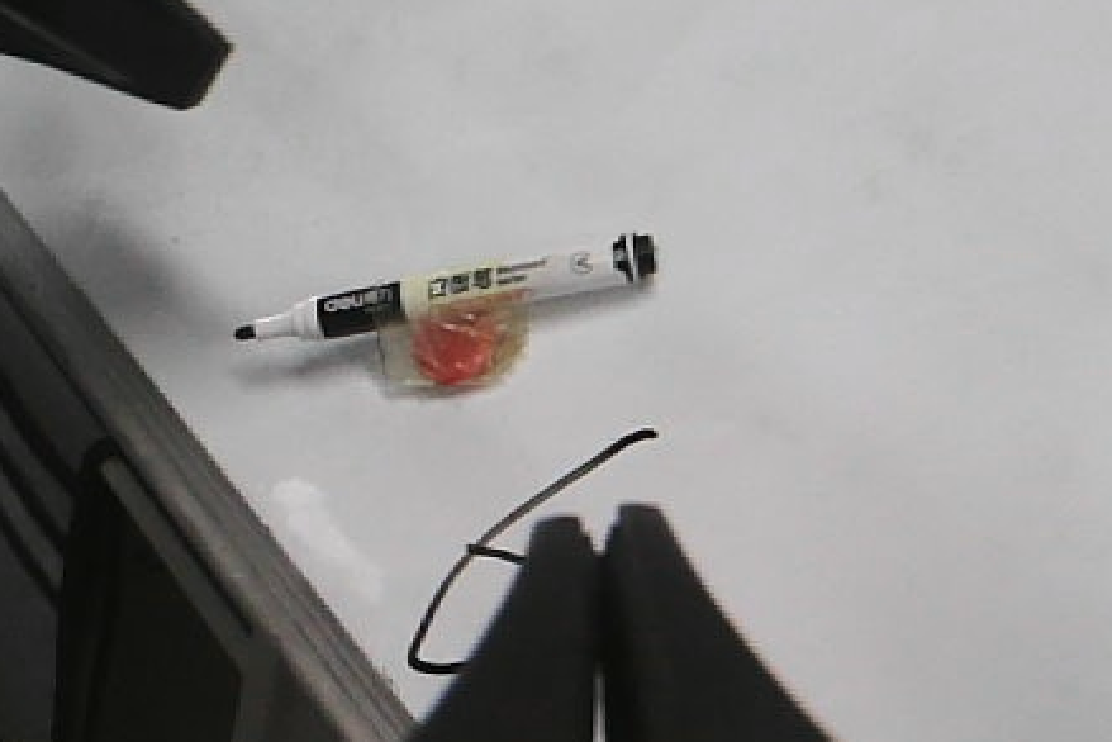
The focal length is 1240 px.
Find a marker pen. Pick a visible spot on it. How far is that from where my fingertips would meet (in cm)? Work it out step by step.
Where the fingertips would meet: pixel (610, 604), depth ≈ 11.7 cm
Marker pen: pixel (624, 262), depth ≈ 38.5 cm
Ahead = object depth - fingertip depth = 38.5 - 11.7 = 26.8 cm
Right of the fingertips ≈ 0.6 cm
Down from the fingertips ≈ -3.3 cm
Straight-line distance = √(ahead² + right² + down²) = √(26.8² + 0.6² + (-3.3)²) = 27.0 cm
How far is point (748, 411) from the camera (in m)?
0.362
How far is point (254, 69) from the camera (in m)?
0.486
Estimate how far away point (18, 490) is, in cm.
62.5
